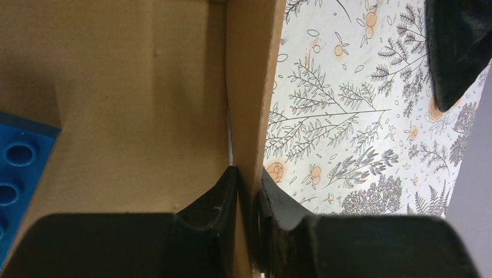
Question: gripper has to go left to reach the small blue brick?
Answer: Yes

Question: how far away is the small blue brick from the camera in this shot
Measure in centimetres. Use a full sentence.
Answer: The image puts the small blue brick at a depth of 9.5 cm.

